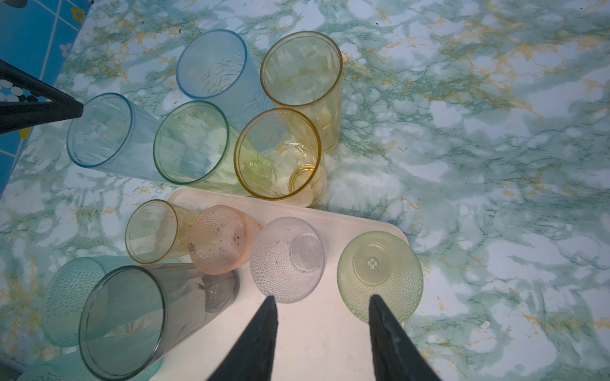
Estimate the distance from the fingertips to the tray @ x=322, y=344. (Unit: cm) -> It measures 23.3 cm.
Compute the up-down displacement of the tall amber tumbler @ x=301, y=68 from the gripper's pointing axis in the gripper's frame. (Unit: cm) -> Should be 8.9 cm up.
Tell me whether the jaws would still fall short of the tall amber tumbler @ x=301, y=68 once pushed 10 cm along their axis. Answer yes or no. -> Yes
